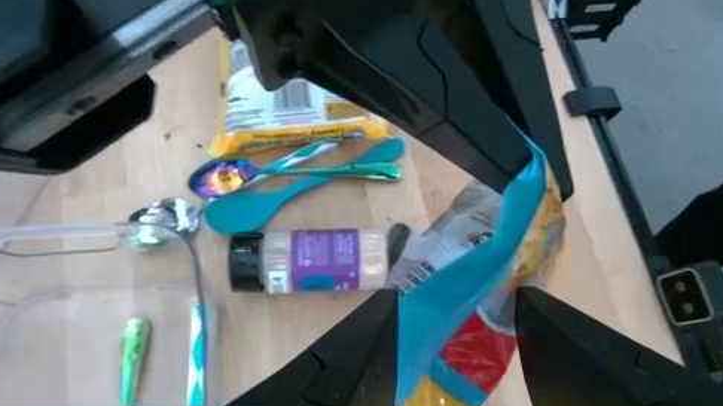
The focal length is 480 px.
Which of these two is further from the camera: the purple-labelled bottle at column 307, row 261, point column 470, row 149? -> the purple-labelled bottle at column 307, row 261
Figure out whether point column 592, row 345 or the teal spoon at column 243, row 213 is nearer the camera. -> point column 592, row 345
Please determine whether point column 195, row 211 is closer to the camera than point column 363, row 365. Write 1 for yes and 0 for no. -> 0
Length of the straight line joining point column 592, row 345 and the teal spoon at column 243, row 213? Measure in cm. Roughly is fine. Spell it out. -> thirty-five centimetres
Which is further into the scene, point column 429, row 119 or point column 600, row 101? -> point column 600, row 101
What's the distance from my viewpoint to point column 427, row 287? Measure in cm. Roughly is fine. Spell it out. -> eleven centimetres
